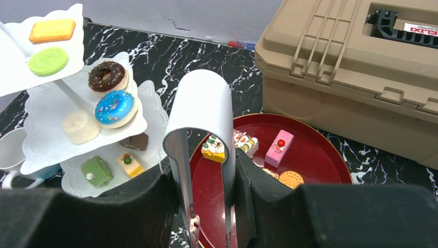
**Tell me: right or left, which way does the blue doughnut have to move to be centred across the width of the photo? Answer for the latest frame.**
right

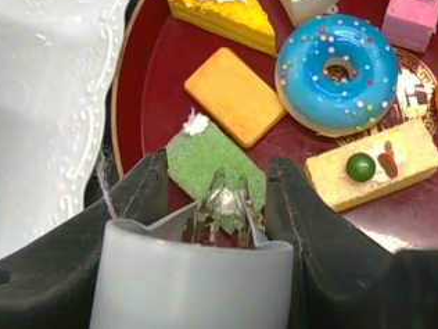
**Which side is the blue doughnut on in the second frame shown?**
right

